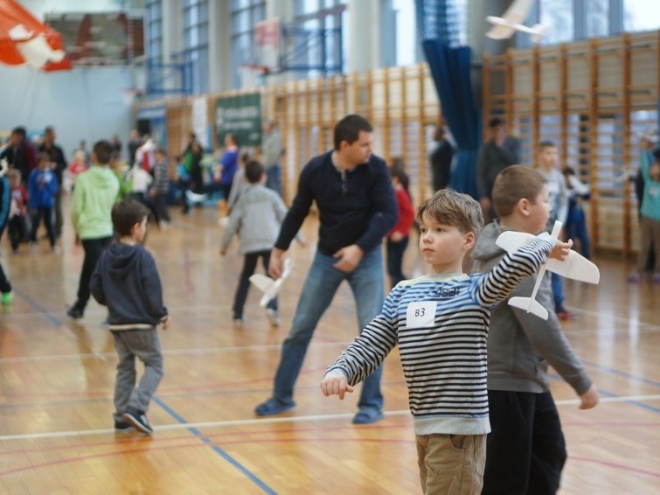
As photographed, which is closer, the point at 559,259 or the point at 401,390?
the point at 559,259

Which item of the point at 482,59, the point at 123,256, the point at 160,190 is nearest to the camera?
the point at 123,256

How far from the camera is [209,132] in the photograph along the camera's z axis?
3181 cm

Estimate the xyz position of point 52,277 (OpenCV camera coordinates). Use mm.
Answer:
(-3506, 382, 14063)

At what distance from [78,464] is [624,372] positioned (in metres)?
3.90

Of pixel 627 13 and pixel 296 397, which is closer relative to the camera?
pixel 296 397

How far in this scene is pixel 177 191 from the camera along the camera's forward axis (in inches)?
1217

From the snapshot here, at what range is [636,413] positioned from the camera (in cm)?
648

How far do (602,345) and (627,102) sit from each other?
23.0ft

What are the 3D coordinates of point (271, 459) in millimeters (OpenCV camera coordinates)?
(-298, 1080, 5649)

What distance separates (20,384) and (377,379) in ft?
8.78

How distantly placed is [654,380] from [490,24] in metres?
11.2

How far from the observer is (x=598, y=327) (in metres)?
9.60

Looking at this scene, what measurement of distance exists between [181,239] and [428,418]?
54.9 ft

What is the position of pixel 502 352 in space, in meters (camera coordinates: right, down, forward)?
(0.60, 0.36, 3.83)

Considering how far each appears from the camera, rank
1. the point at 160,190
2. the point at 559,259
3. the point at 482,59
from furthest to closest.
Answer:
1. the point at 160,190
2. the point at 482,59
3. the point at 559,259

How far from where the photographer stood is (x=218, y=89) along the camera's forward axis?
32670 millimetres

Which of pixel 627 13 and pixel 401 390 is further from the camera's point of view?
pixel 627 13

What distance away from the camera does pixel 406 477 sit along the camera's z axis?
5.28m

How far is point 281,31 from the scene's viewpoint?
26.0 metres

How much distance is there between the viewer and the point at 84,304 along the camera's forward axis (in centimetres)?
1056

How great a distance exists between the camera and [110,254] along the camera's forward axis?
6.28m

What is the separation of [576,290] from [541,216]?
28.0ft
